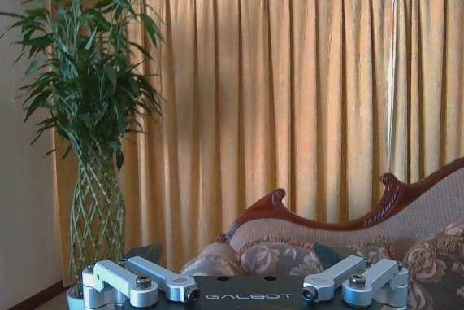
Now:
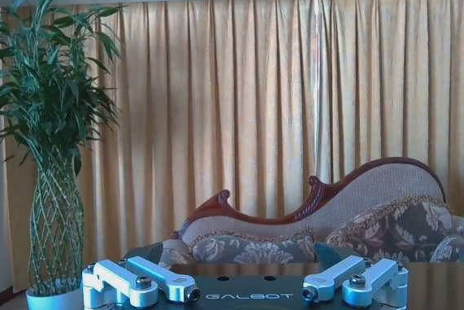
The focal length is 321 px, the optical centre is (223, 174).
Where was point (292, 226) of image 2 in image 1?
[362, 234]
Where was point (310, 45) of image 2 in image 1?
[383, 16]
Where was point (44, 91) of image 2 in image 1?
[81, 79]
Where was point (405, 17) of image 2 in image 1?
out of view
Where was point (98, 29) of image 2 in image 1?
[142, 11]
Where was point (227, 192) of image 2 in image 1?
[282, 191]
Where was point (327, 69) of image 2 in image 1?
[406, 44]
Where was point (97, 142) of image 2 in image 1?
[142, 135]
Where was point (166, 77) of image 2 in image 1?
[214, 63]
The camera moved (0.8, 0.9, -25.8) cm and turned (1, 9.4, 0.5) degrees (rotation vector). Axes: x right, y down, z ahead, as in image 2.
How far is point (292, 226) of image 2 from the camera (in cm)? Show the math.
Same point in image 1: (362, 234)
Lens distortion: small
With the camera's turn undone = (362, 234) rotated by (-1, -9.4, -0.5) degrees = (304, 235)
Disparity in x = 304 - 292 = 12 px
Pixels from centre = 304 - 223 = 81 px
Depth = (focal length · move right - pixels from centre · move ahead) / disparity = (321 · 0.8 - 81 · (-25.8)) / 12 = (256.8 - (-2089.8)) / 12 = 2346.6 / 12 = 195.5 cm
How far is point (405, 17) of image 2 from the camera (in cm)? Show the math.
Same point in image 1: out of view, so can't triangulate
Depth by eye ≈ 247.7 cm
